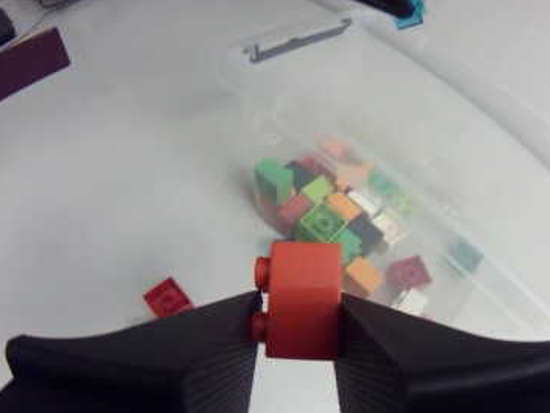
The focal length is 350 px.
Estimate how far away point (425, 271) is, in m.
0.206
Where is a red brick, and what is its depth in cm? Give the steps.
Location: (304, 302)
Edge pixels: (292, 358), (299, 242)
Size in the image = sqrt((299 - 292)^2 + (358 - 242)^2) = 116 px
True size: about 3.3 cm
Distance = focal length * true size / size in the image = 350 * 3.3 / 116 = 10.0 cm
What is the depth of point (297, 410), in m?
0.247
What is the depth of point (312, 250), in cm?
9.8
